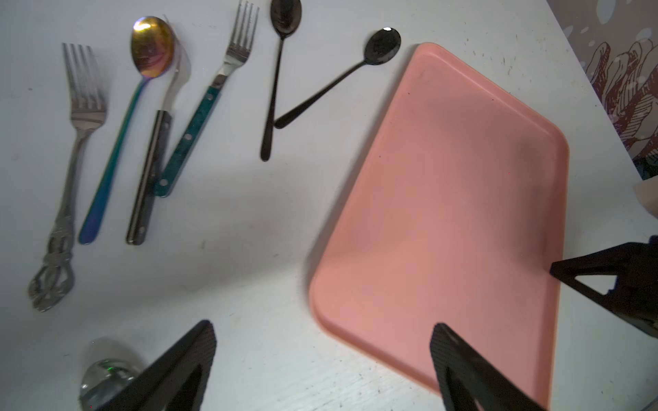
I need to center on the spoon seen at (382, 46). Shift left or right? right
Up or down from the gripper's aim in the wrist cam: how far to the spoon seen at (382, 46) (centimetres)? 12.1 cm up
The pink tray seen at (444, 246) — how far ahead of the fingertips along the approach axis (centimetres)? 14.8 cm
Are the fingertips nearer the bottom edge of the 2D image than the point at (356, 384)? no
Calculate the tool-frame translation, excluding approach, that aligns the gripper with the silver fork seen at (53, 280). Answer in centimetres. 20.6 cm to the left and 4.1 cm down
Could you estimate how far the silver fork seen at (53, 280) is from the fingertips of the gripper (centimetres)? 22.1 cm
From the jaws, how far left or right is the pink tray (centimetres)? 13.4 cm to the right
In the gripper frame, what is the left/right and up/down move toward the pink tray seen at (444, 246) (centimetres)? 13.4 cm to the right and 7.2 cm down
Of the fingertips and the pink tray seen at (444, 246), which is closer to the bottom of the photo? the fingertips
